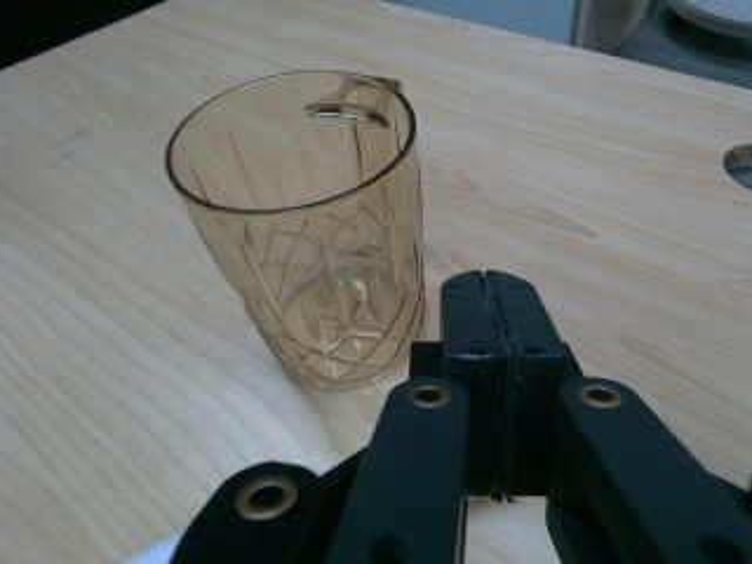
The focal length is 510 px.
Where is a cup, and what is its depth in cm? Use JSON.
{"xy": [290, 158], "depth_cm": 20.4}
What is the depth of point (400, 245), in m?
0.174
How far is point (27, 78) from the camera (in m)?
0.402
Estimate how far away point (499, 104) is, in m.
0.345
